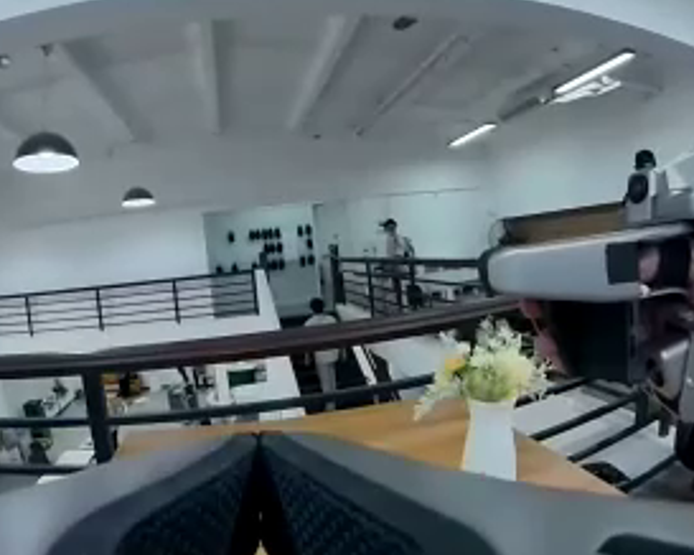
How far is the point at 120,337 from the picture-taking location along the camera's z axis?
20.990 feet

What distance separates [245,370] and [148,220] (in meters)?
3.692

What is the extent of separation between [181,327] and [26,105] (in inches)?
182.65

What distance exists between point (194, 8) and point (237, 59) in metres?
3.716

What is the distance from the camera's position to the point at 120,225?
637.1cm

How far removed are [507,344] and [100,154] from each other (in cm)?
730.3

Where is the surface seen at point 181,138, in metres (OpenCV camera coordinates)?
(-2.990, -2.612, 6.381)

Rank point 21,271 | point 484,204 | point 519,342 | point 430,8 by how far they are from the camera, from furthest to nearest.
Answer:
1. point 484,204
2. point 21,271
3. point 430,8
4. point 519,342

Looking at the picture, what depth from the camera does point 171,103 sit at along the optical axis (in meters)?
5.024

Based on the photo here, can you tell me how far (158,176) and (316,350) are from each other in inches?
250.26

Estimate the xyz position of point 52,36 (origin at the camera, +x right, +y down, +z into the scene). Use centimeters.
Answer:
(-109.7, -95.5, 103.3)

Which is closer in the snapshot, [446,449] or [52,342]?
[446,449]

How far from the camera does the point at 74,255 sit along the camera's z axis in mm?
6114

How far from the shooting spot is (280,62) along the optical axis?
4646 millimetres

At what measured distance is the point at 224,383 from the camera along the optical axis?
751.7 cm

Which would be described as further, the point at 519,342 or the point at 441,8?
the point at 441,8

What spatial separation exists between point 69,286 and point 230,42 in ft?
18.056

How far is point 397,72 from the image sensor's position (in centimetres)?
527.9

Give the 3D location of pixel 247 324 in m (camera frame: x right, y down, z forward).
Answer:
(-1.837, 0.911, 7.062)

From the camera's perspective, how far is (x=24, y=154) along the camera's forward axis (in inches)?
83.61

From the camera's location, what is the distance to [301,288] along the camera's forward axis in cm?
768.3

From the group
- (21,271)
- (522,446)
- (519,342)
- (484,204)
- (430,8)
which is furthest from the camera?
(484,204)

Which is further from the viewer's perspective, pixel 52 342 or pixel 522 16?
pixel 52 342
